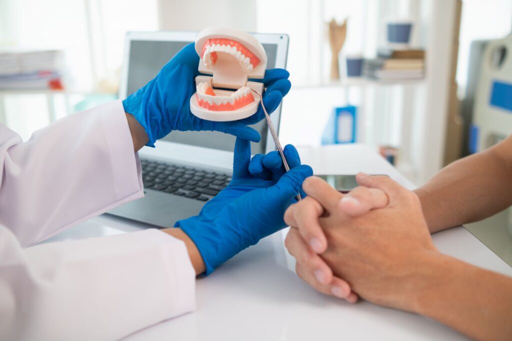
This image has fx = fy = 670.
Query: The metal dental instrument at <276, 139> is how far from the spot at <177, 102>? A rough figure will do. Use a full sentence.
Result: distance from the spot at <177, 102> to the metal dental instrument at <276, 139> is roughly 0.15 m
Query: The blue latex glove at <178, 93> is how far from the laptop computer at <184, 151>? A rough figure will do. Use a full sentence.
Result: distance from the laptop computer at <184, 151> to the blue latex glove at <178, 93> is roughly 0.23 m
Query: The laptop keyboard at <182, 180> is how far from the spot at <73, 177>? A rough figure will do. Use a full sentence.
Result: distance from the spot at <73, 177> to the laptop keyboard at <182, 180> is roughly 0.19 m
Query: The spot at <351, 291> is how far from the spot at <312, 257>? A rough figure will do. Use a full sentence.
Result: distance from the spot at <312, 257> to the spot at <351, 291> is roughly 0.06 m
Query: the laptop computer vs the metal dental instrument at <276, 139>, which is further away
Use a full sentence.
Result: Between the laptop computer and the metal dental instrument at <276, 139>, the greater distance from the camera belongs to the laptop computer.
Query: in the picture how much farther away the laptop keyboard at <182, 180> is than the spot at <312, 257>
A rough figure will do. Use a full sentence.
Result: The depth of the laptop keyboard at <182, 180> exceeds that of the spot at <312, 257> by 0.27 m.
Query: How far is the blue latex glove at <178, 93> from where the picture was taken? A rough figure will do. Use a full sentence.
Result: The blue latex glove at <178, 93> has a depth from the camera of 0.88 m.
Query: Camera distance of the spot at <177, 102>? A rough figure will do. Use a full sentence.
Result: The spot at <177, 102> appears at a camera distance of 0.88 m.
